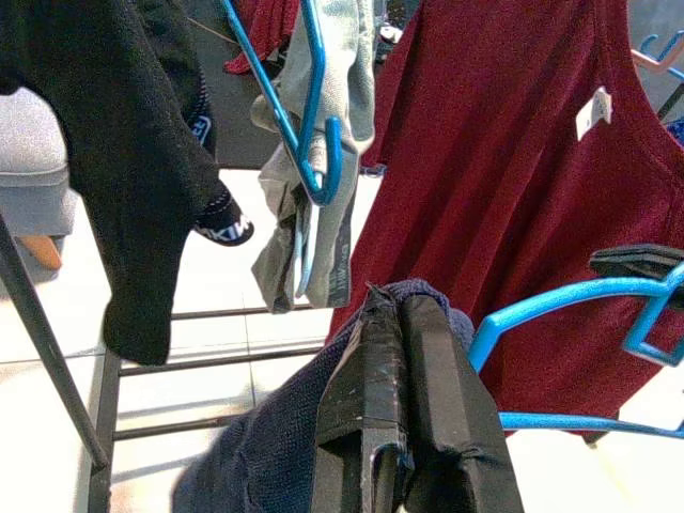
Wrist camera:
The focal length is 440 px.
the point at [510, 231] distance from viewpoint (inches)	17
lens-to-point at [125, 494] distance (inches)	27
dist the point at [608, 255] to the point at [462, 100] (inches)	9
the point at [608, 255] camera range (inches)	10
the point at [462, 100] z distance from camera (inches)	16
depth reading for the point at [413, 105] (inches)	18
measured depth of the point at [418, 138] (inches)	18
